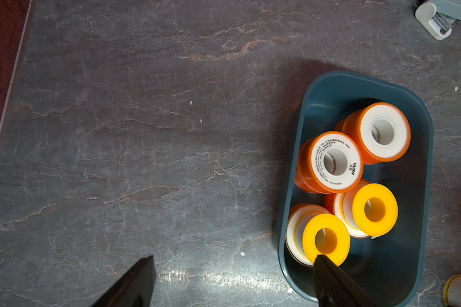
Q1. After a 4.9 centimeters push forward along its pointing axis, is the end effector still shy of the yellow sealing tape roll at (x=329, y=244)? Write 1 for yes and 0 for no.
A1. 1

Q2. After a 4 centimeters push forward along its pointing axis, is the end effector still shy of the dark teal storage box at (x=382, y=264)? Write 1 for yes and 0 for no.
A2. 1

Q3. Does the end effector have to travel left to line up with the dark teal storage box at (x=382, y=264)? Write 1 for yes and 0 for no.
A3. 0

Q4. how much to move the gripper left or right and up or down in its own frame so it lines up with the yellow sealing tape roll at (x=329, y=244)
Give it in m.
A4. right 0.115; down 0.103

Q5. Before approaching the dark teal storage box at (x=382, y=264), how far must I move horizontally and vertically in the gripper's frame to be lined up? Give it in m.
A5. right 0.194; down 0.141

